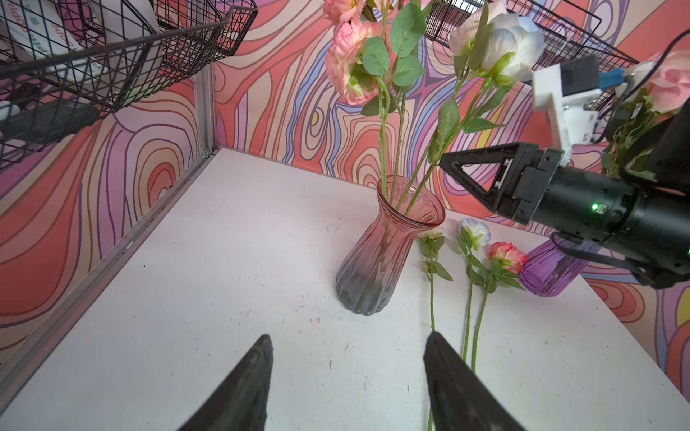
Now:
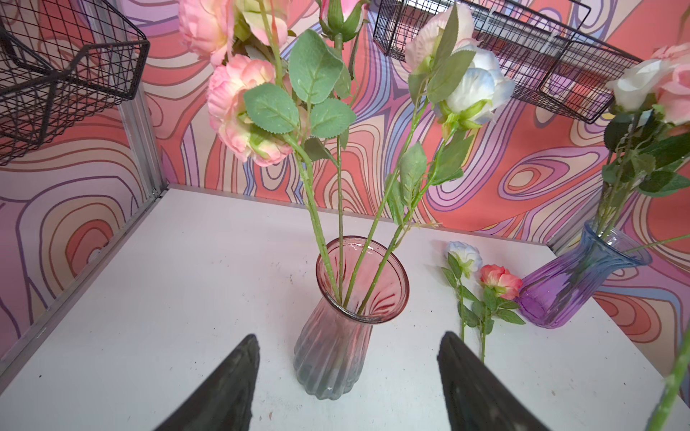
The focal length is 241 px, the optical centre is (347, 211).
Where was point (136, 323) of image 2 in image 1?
[209, 242]
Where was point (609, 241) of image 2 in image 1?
hidden
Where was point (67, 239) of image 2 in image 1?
[150, 172]
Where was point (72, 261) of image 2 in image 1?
[150, 193]
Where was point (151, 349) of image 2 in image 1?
[222, 261]
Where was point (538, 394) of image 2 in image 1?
[533, 341]
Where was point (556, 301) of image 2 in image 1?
[551, 275]
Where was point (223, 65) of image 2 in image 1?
[349, 22]
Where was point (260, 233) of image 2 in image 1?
[299, 192]
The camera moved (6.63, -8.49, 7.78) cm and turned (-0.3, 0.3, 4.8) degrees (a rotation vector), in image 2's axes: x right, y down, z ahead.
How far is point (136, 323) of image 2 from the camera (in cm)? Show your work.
Match in image 1: (209, 242)
Lens distortion: small, but non-square pixels can throw off triangulation
Estimated depth: about 35.7 cm
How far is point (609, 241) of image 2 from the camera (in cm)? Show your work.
Match in image 1: hidden, so can't triangulate
Estimated depth: about 44.8 cm
